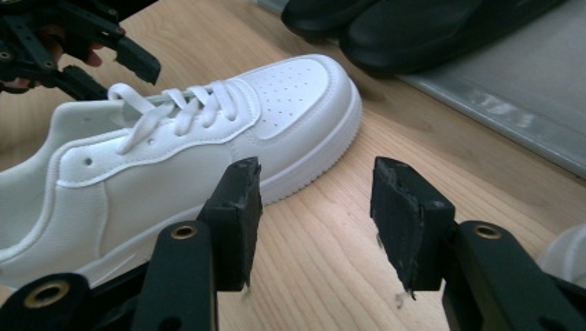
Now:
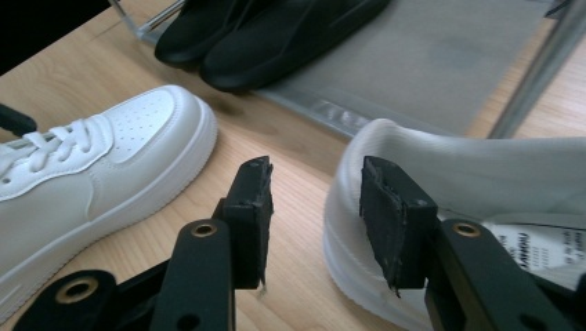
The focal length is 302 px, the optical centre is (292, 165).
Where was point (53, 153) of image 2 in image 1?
[197, 117]
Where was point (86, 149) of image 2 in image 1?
[232, 117]
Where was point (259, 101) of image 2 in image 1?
[404, 88]
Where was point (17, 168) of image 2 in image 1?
[162, 129]
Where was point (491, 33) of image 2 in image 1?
out of view
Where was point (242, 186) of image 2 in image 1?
on the gripper
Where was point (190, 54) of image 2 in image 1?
[326, 22]
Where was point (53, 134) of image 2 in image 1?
[192, 94]
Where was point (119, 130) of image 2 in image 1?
[266, 100]
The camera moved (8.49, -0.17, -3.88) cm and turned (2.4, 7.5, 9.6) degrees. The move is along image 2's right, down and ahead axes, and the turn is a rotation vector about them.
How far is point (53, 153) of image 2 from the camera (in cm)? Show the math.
Same point in image 1: (197, 117)
Lens distortion: small
Corrected for the turn = (197, 117) rotated by (-2.4, -7.5, -9.6) degrees = (146, 148)
Disparity in x = 146 − 53 = 93 px
Pixels from centre = 146 − 292 = -146 px
Depth = (focal length × move right − pixels from centre × move ahead) ÷ disparity = (302 × 8.49 − (-146) × (-3.88)) ÷ 93 = (2563.98 − 566.48) ÷ 93 = 1997.5 ÷ 93 = 21.5 cm
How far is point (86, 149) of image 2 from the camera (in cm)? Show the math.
Same point in image 1: (232, 117)
Lens distortion: small
Corrected for the turn = (232, 117) rotated by (-2.4, -7.5, -9.6) degrees = (184, 143)
Disparity in x = 184 − 86 = 98 px
Pixels from centre = 184 − 292 = -108 px
Depth = (focal length × move right − pixels from centre × move ahead) ÷ disparity = (302 × 8.49 − (-108) × (-3.88)) ÷ 98 = (2563.98 − 419.04) ÷ 98 = 2144.94 ÷ 98 = 21.9 cm
